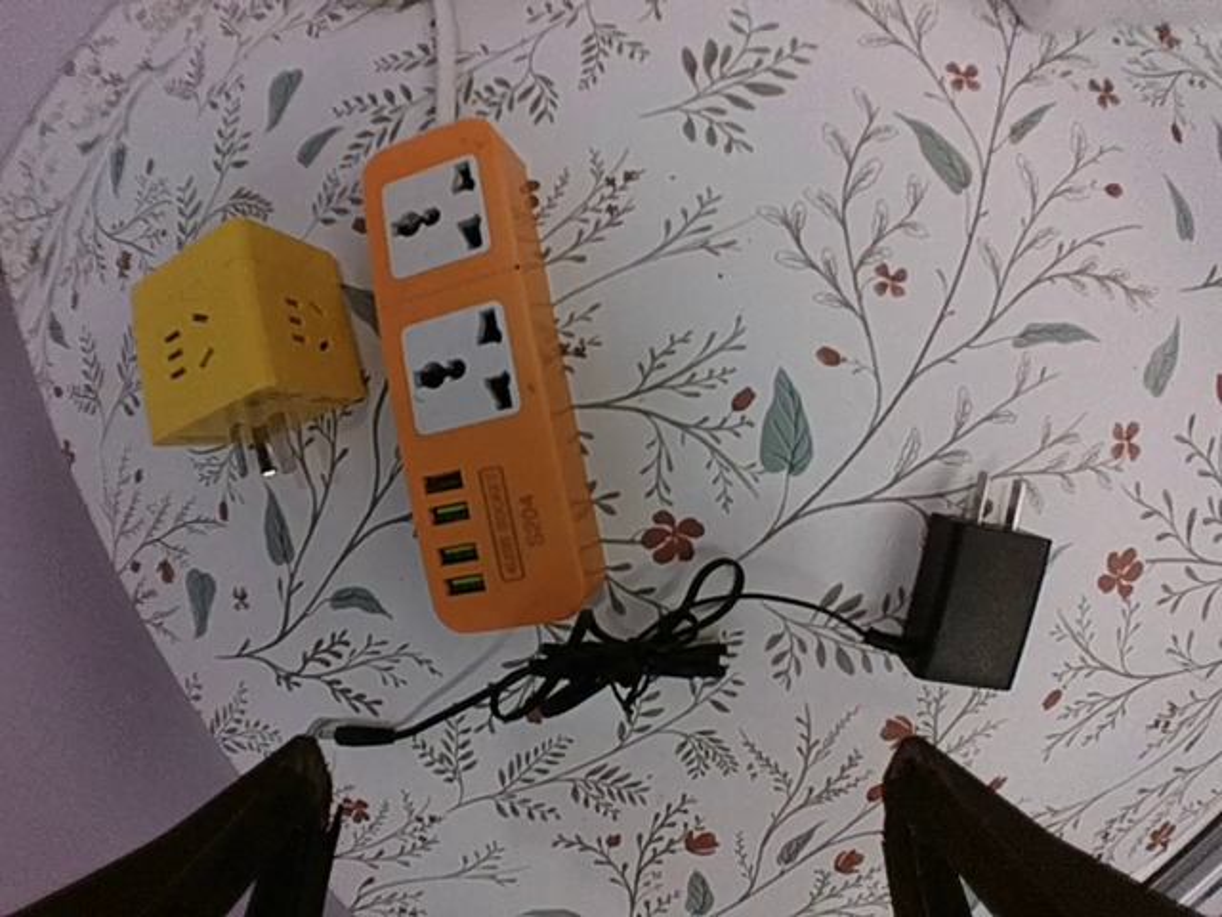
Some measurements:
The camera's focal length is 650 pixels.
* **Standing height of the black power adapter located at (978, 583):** 2.6 cm
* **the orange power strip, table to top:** 3.2 cm
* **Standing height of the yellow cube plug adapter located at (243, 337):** 5.9 cm
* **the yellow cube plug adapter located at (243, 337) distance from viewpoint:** 17.1 cm
